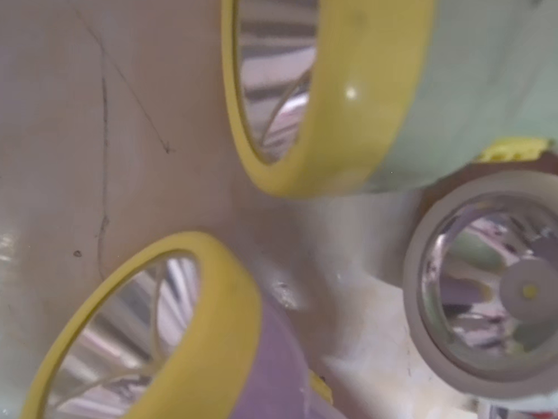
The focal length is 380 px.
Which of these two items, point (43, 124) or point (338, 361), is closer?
point (43, 124)

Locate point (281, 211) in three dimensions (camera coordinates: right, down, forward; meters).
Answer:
(0.000, 0.001, 0.089)

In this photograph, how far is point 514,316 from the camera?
7.7 cm

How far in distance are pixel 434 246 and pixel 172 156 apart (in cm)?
6.5

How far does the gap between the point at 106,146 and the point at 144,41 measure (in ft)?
0.064

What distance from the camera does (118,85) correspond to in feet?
0.229

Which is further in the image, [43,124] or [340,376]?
[340,376]

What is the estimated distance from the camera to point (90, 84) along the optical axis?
0.224ft

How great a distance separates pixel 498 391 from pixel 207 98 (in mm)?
79

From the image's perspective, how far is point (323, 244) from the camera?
0.095 metres

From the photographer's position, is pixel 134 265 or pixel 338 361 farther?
pixel 338 361

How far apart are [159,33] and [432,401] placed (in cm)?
13.3

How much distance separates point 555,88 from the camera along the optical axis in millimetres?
55

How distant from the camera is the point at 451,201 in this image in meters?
0.094

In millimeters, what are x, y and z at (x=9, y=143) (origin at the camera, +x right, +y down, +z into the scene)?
(-49, -11, 66)

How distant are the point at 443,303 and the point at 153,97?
77 mm

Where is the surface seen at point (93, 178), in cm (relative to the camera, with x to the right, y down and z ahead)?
(-3.7, -0.6, 7.3)

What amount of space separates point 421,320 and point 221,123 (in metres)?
0.065

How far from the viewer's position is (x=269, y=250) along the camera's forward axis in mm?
91

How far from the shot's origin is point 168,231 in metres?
0.081

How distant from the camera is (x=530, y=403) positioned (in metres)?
0.070
